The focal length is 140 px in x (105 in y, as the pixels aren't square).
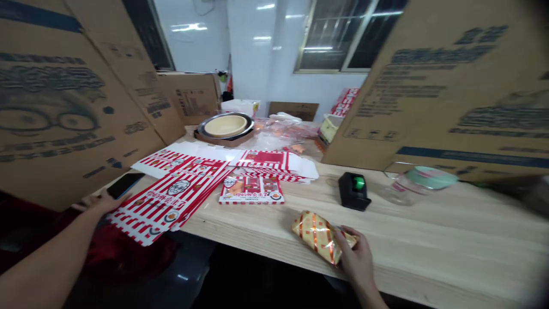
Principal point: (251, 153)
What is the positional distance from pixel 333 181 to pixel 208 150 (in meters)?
0.60

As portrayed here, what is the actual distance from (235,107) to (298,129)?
0.48 m

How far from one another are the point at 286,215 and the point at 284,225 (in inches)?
1.28

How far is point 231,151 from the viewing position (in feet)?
2.19

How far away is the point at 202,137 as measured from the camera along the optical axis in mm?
789

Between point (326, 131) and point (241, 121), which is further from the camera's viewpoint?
point (241, 121)

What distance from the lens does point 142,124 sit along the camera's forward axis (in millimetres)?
613

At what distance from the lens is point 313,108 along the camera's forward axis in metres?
2.16

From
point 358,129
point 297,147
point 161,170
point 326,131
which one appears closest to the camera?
point 358,129

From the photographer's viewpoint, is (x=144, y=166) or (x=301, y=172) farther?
(x=144, y=166)

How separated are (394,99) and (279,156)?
0.42m

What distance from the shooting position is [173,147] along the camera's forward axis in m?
0.74

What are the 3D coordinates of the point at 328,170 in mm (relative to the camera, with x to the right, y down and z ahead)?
(344, 98, 603)

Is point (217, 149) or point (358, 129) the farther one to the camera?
point (217, 149)

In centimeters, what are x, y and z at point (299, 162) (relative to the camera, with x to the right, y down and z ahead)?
(19.4, 4.9, 55.3)

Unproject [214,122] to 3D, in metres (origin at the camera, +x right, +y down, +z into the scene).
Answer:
(-0.234, -0.252, 0.838)

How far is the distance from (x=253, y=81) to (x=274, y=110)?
56.5 cm

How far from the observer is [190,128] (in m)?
1.03

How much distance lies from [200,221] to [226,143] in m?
0.50

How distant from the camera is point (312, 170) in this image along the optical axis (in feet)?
1.73

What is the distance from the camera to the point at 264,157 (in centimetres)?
57.6

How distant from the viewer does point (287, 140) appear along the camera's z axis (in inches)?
32.36

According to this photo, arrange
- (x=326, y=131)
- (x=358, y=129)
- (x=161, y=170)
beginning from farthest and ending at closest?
(x=326, y=131)
(x=161, y=170)
(x=358, y=129)
